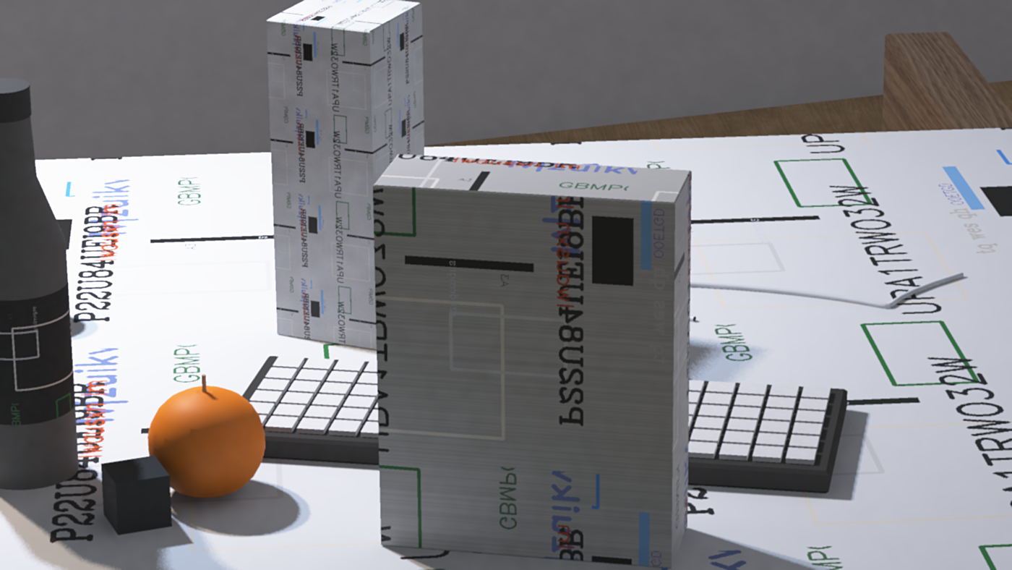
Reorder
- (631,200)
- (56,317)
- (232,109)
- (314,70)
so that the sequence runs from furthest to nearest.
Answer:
(232,109)
(314,70)
(56,317)
(631,200)

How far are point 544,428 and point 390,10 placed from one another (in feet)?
1.306

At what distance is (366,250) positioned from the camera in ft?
6.752

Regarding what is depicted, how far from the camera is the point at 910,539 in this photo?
70.95 inches

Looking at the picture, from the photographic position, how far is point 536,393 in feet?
5.739

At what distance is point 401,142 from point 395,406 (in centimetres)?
33.9

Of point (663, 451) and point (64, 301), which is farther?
point (64, 301)

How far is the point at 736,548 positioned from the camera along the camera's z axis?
1.792 m

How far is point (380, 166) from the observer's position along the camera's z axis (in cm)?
204.7

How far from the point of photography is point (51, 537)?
5.948ft

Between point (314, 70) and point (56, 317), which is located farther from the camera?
point (314, 70)

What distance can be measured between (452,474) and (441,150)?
2.378 ft

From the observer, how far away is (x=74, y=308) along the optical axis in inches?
84.85

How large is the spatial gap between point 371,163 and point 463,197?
32.3 centimetres

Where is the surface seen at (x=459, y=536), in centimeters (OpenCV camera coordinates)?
(-2.5, 13.7, 178.7)

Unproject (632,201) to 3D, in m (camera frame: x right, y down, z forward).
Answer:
(0.065, -0.043, 1.702)

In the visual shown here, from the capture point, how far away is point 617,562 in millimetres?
1773

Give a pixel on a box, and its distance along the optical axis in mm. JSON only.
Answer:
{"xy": [533, 358], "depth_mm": 1743}
